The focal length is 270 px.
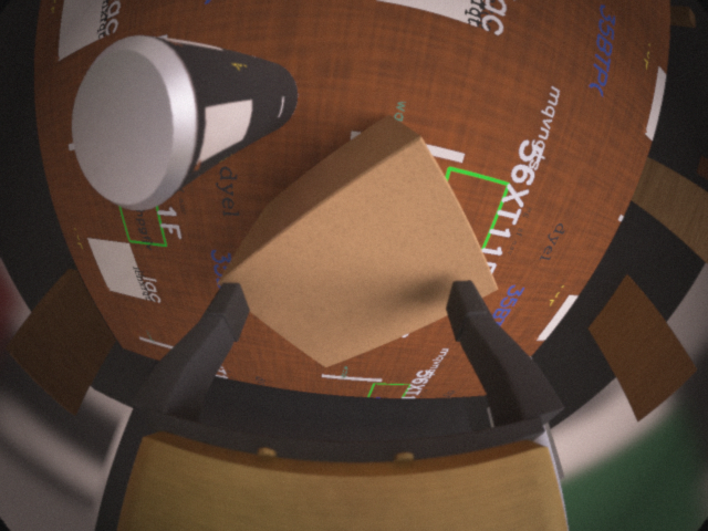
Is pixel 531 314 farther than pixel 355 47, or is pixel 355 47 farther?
pixel 531 314

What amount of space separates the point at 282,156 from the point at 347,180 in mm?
109

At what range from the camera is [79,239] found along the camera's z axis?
0.217 meters

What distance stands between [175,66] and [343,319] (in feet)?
0.408

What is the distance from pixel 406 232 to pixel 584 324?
8.094ft

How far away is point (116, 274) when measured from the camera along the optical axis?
0.250m

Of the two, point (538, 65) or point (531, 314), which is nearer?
point (538, 65)

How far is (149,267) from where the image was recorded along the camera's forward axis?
0.241 m

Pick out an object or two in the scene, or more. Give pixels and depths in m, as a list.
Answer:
- box [360,248]: 0.109 m
- can [172,114]: 0.046 m

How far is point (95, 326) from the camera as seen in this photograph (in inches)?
61.20

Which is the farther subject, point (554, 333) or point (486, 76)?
point (554, 333)

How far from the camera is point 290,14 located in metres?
0.118

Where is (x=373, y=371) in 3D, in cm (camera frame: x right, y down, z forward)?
(2.6, 14.1, 34.0)

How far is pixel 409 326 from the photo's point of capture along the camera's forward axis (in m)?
0.138

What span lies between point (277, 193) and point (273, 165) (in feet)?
0.073

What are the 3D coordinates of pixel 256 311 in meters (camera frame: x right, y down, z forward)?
(-0.051, 0.024, 0.133)

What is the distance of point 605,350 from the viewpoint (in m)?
1.403

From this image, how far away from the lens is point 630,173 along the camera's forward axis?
6.43 inches
